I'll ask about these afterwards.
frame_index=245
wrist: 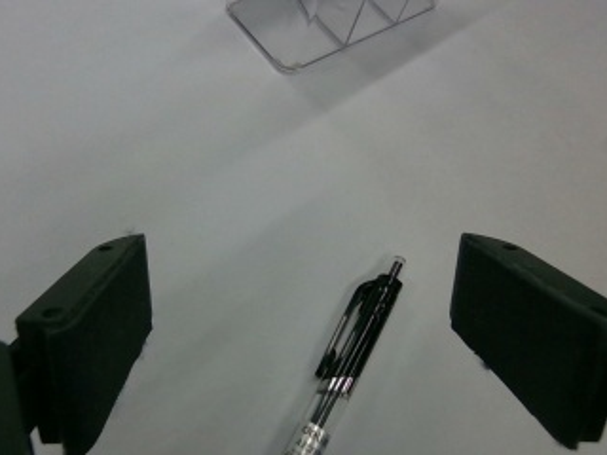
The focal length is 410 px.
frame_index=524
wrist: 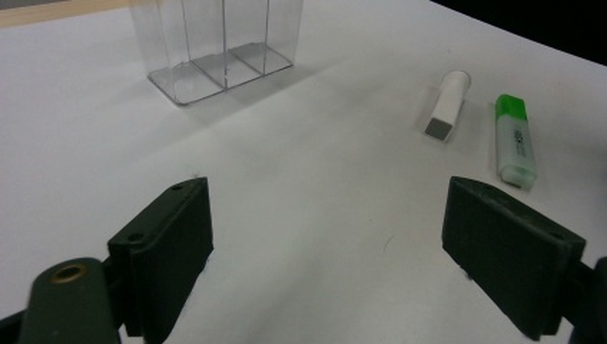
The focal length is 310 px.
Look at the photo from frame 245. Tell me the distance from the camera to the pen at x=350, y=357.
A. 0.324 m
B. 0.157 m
B. 0.157 m
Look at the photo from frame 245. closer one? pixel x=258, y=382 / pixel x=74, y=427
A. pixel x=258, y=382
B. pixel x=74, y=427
B. pixel x=74, y=427
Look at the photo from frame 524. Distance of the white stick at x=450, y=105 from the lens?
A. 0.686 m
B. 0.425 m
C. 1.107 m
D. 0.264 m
D. 0.264 m
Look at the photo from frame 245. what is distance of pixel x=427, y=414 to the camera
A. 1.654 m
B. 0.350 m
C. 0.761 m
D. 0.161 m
D. 0.161 m
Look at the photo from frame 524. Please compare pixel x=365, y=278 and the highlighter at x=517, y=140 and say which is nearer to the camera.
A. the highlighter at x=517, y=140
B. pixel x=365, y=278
B. pixel x=365, y=278
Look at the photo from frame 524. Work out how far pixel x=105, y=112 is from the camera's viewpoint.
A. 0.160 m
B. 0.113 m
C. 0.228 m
C. 0.228 m
